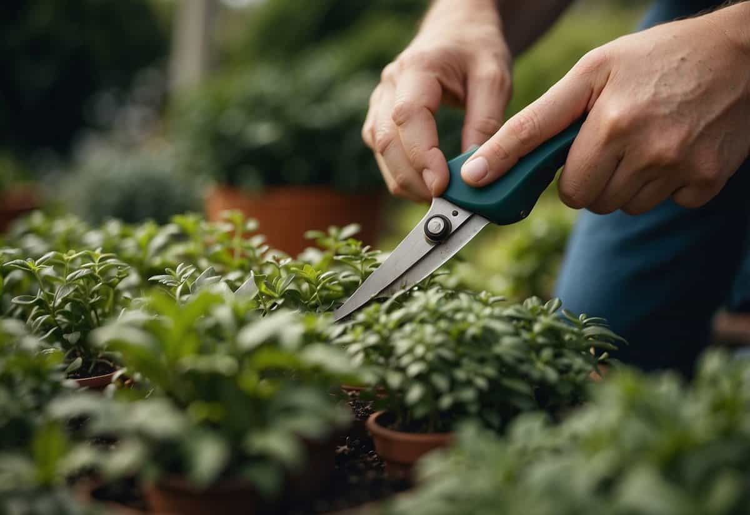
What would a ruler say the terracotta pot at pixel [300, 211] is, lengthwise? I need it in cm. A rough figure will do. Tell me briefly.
I'd guess 17 centimetres.
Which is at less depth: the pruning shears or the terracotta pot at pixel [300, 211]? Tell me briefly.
The pruning shears is nearer the lens.
